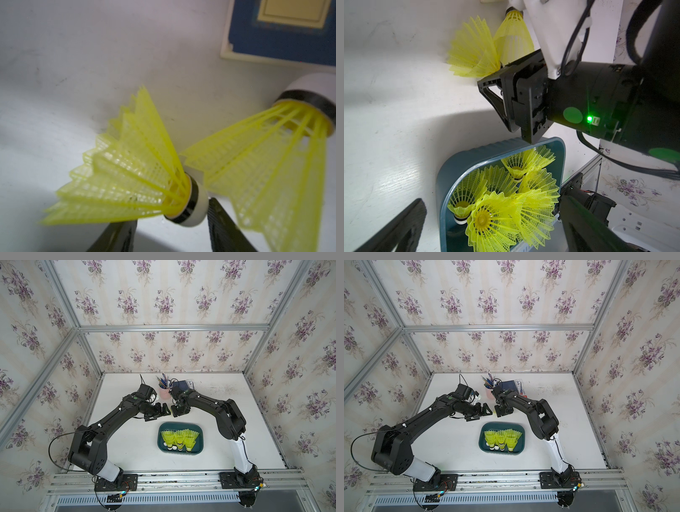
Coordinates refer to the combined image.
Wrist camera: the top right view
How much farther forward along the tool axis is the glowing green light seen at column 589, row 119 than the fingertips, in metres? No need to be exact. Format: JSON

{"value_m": 0.03}

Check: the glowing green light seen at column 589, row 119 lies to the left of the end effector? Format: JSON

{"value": false}

